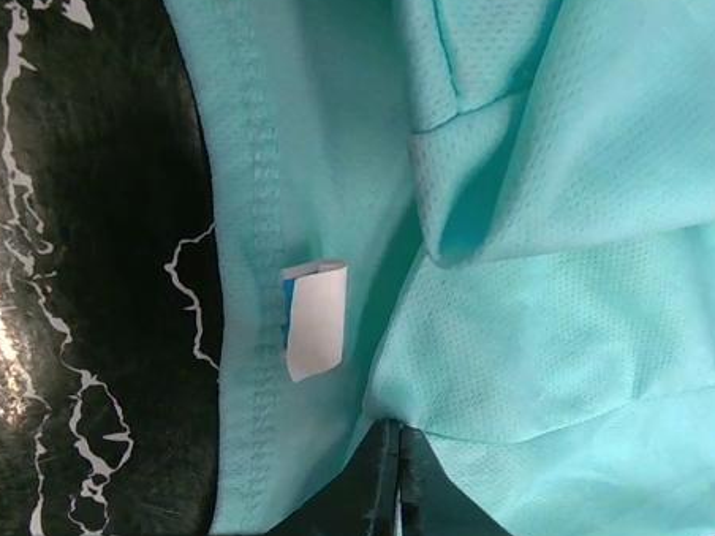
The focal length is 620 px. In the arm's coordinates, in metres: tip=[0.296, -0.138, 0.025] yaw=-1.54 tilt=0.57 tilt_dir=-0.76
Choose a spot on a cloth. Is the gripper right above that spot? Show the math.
Cloth: pixel (644, 331)
Spot straight below the gripper: (379, 413)
Error right in the image ≈ 0.076 m
Error up in the image ≈ 0.014 m
Image right, in the arm's axes = (cos(yaw), sin(yaw)) = (cos(-1.54), sin(-1.54)) = (0.031, -1.000)
Image up, in the arm's axes = (-sin(yaw), cos(yaw)) = (1.000, 0.031)
Move = error right · image right + error up · image up = 0.076 · (0.031, -1.000) + 0.014 · (1.000, 0.031) = (0.016, -0.076) m
New position = tip + move = (0.296, -0.138) + (0.016, -0.076) = (0.312, -0.214) m
Length of the move = √(0.016² + (-0.076)²) = 0.078 m
Lined up (within 0.02 m)? 0.078 ≥ 0.02, so no
